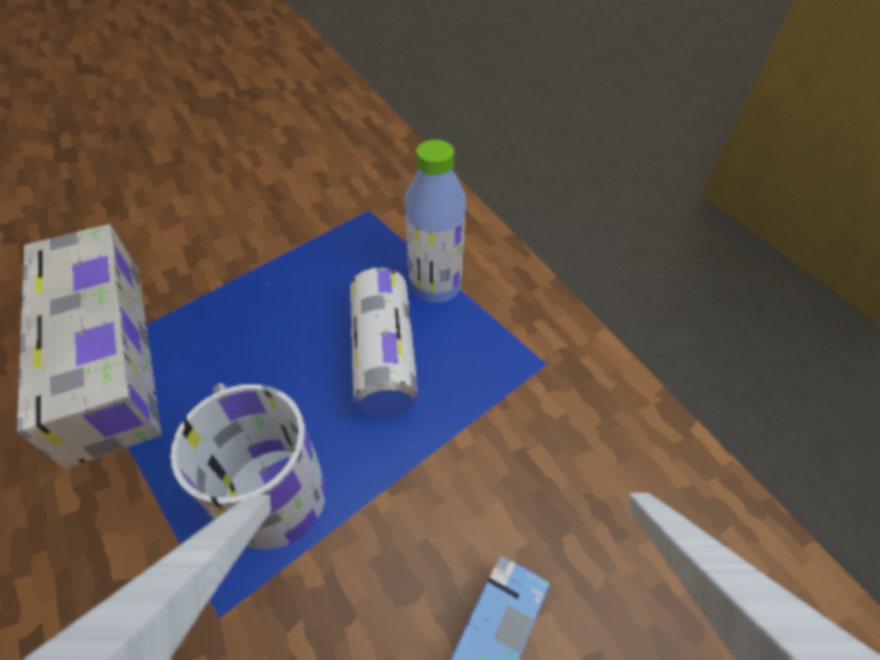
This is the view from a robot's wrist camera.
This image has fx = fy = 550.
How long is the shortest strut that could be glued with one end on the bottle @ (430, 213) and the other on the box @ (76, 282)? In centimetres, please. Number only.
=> 25.3
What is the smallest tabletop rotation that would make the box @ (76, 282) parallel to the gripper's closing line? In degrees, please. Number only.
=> 66
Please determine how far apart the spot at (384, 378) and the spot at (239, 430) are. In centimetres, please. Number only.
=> 11.4
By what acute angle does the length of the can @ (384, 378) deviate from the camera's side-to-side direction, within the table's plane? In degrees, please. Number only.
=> 83
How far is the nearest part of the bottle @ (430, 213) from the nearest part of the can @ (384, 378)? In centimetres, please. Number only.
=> 1.2
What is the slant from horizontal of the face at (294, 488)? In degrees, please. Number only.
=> 89
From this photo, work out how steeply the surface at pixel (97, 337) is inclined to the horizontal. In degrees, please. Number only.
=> 0
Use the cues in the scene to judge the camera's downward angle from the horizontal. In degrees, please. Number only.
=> 52
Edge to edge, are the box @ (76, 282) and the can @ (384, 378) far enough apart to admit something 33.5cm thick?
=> nope
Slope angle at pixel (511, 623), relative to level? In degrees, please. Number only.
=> 0
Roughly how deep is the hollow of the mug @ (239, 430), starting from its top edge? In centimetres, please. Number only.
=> 9.5
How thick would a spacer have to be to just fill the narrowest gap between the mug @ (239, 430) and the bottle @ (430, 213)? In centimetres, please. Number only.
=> 19.1
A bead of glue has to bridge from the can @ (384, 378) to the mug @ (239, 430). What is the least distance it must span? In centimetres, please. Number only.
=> 5.0
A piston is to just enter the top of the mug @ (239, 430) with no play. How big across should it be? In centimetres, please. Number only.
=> 7.6
